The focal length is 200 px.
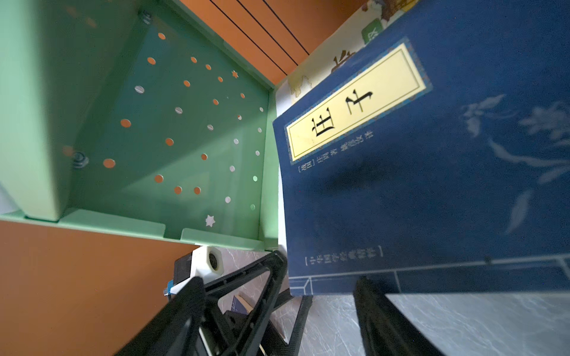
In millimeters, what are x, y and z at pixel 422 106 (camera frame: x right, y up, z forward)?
(73, 32, 102)

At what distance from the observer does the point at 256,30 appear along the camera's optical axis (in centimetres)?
40.7

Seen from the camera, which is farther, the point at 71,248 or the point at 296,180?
the point at 71,248

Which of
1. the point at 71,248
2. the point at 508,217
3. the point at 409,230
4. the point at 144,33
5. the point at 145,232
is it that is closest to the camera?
the point at 508,217

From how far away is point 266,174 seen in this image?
0.221 m

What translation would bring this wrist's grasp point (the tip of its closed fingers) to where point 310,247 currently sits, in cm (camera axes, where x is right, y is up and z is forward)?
(2.0, 0.6, 3.4)

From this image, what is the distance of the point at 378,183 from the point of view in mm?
109

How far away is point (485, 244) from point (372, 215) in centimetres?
4.3

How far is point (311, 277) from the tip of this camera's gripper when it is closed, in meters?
0.036

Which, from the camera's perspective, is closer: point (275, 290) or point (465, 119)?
point (465, 119)

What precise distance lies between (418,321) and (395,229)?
0.527 feet

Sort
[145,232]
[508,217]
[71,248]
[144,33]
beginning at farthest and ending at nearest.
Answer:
1. [71,248]
2. [144,33]
3. [145,232]
4. [508,217]

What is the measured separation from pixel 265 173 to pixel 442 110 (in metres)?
0.159

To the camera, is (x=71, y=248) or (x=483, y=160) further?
(x=71, y=248)

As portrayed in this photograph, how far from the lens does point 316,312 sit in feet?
0.872

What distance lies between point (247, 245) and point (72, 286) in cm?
50.1

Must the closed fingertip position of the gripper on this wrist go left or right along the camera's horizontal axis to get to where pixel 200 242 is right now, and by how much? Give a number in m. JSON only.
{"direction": "left", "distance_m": 0.059}

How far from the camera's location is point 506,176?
0.076 m

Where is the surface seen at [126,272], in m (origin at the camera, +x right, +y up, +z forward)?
(-0.365, -0.219, 0.476)

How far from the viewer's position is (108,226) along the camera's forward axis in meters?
0.113

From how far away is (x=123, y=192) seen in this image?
0.424 ft

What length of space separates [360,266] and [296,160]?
80 mm

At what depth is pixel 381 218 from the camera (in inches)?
4.09

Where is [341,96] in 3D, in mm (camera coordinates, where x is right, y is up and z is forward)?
(43, 50, 137)

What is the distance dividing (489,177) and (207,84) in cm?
22.0

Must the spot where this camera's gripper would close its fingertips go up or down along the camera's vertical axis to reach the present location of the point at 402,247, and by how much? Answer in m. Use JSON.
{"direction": "up", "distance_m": 0.018}

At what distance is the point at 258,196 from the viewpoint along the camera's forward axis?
213 millimetres
